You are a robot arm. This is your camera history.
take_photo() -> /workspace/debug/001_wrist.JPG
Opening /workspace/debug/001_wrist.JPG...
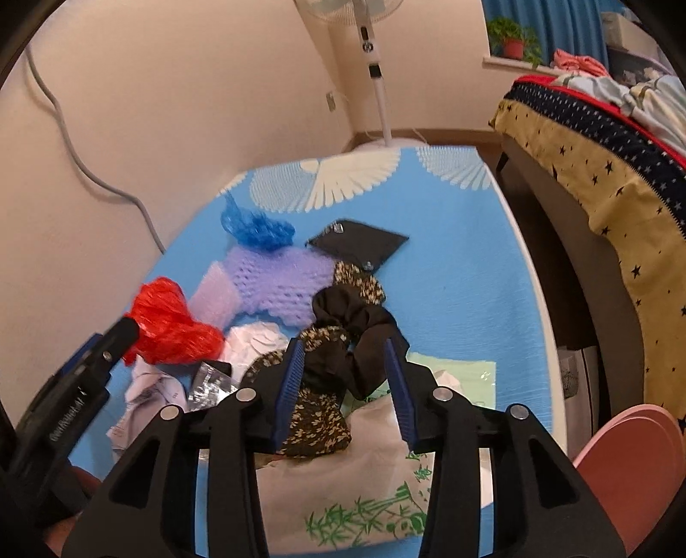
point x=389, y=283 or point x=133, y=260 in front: Point x=389, y=283.
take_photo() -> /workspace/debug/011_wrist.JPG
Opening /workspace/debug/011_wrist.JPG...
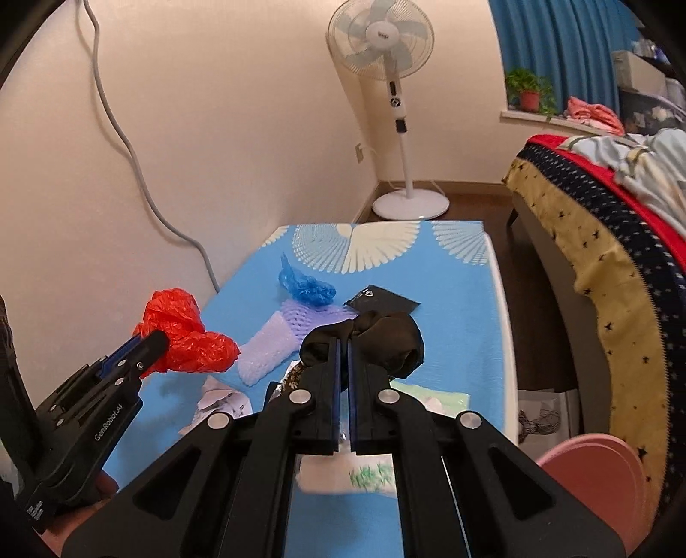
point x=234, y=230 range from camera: 0.486 m.
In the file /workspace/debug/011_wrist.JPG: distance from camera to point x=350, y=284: 0.412 m.
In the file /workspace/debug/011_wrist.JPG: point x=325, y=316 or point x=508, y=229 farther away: Point x=508, y=229.
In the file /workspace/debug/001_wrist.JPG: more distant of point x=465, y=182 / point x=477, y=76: Point x=477, y=76.
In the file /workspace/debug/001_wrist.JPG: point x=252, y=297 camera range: 0.222 m.
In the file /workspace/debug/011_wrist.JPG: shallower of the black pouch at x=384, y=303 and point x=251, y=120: The black pouch at x=384, y=303.
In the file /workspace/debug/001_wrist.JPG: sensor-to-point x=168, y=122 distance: 0.300 m.
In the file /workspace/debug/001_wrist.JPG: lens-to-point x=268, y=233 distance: 0.247 m.
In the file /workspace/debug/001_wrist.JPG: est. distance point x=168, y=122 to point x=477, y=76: 1.357 m.
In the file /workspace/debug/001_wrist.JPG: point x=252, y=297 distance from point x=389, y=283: 0.120 m.
